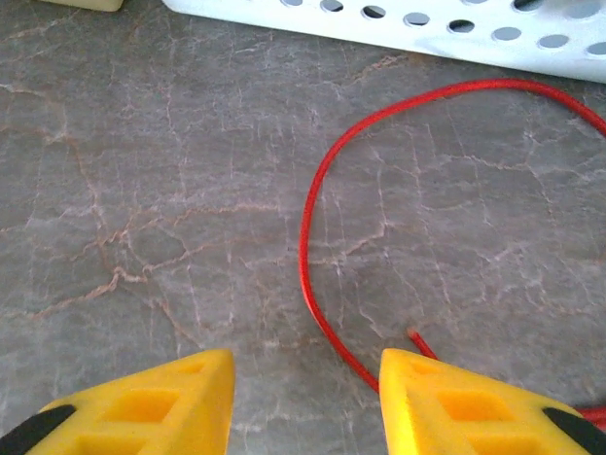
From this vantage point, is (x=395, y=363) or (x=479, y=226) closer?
(x=395, y=363)

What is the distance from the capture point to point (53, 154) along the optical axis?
0.527ft

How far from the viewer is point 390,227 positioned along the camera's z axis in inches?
5.59

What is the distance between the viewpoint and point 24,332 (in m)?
0.15

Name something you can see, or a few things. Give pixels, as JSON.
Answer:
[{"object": "loose red cable", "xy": [303, 247]}]

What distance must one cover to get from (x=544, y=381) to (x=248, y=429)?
0.11 m

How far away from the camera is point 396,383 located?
0.08 meters

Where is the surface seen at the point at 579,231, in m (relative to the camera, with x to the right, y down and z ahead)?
(0.100, 0.002, 0.135)

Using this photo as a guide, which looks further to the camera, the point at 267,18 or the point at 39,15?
the point at 39,15

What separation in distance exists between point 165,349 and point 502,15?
0.528ft

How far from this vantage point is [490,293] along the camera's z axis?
135 millimetres

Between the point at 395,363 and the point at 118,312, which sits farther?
the point at 118,312

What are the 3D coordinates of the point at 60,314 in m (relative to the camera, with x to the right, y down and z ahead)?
(-0.096, 0.035, 0.151)

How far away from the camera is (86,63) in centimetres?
16.4

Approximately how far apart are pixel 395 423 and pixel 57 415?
0.208 feet

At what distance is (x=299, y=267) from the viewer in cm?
14.4

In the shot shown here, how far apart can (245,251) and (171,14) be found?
0.356 ft

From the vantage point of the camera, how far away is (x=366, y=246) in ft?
0.47
